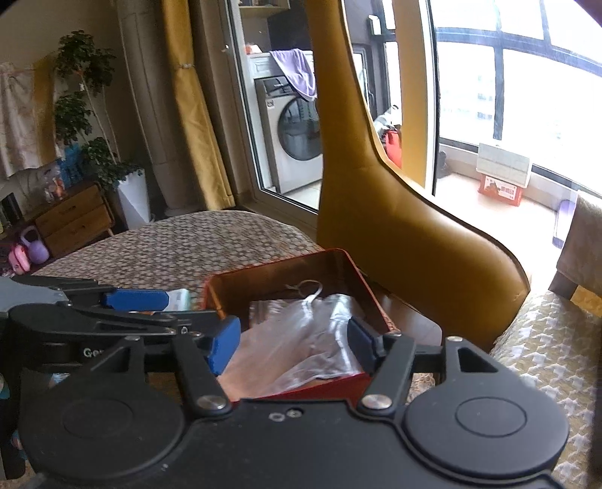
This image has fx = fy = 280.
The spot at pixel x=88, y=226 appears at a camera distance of 1.432 m.
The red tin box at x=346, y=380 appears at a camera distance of 0.204 m.
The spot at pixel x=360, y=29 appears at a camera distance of 1.756 m.
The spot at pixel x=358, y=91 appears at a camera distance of 0.595 m.
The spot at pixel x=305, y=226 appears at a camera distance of 1.374 m.
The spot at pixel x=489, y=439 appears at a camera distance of 0.038 m.
